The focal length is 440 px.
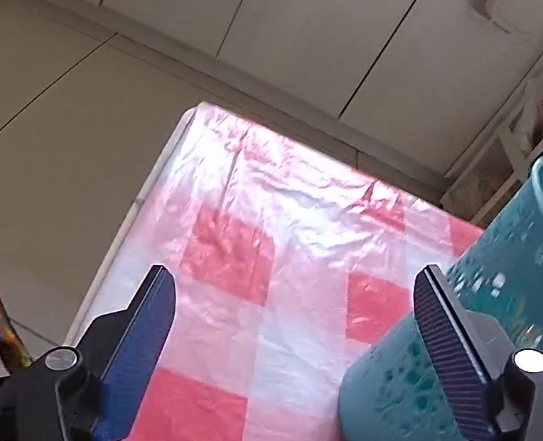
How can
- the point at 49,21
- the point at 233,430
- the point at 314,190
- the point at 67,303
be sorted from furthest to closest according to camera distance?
the point at 49,21
the point at 67,303
the point at 314,190
the point at 233,430

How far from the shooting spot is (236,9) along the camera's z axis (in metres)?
1.01

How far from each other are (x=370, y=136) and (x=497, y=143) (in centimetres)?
36.0

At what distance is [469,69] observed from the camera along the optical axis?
99.5 centimetres

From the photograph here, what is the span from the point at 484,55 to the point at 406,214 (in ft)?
2.72

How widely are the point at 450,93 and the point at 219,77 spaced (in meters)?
0.63

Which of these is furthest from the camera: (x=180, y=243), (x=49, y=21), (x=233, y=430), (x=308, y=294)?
(x=49, y=21)

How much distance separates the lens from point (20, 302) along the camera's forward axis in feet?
1.96

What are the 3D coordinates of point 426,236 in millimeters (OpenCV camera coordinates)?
(135, 17, 366)

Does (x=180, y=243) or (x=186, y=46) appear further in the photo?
(x=186, y=46)

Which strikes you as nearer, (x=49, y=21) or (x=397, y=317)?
(x=397, y=317)

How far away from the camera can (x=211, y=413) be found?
19.7 cm

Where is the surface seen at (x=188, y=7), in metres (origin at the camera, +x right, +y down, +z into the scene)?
(-0.221, -0.544, 1.022)

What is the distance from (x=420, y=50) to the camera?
99.3 centimetres

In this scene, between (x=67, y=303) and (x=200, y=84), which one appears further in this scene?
(x=200, y=84)

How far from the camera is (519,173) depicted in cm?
90.1

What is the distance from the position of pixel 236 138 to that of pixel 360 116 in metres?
0.91

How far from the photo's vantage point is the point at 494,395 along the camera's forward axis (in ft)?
0.23

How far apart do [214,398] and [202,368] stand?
0.02 m

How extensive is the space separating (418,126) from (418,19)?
310 mm

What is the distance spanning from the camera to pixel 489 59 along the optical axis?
3.158 ft

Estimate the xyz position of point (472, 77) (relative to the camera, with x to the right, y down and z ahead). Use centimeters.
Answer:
(52.4, -36.1, 100.6)

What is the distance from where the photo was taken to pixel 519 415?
64mm
